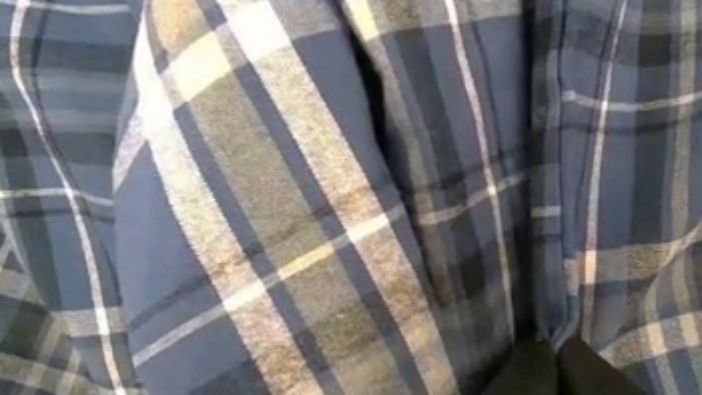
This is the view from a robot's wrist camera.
In the depth comparison of the surface at (612, 349) and the surface at (275, 307), the closer one is the surface at (275, 307).
The distance separating the surface at (532, 353) and the surface at (612, 349) is roughly 0.03 meters.
The direct distance between the surface at (275, 307) and the surface at (568, 377) works out to 0.04 meters.
The nearer to the camera, of the surface at (568, 377) and the surface at (536, 51), is the surface at (568, 377).
The distance from the camera to the surface at (532, 353) is 0.09 meters.
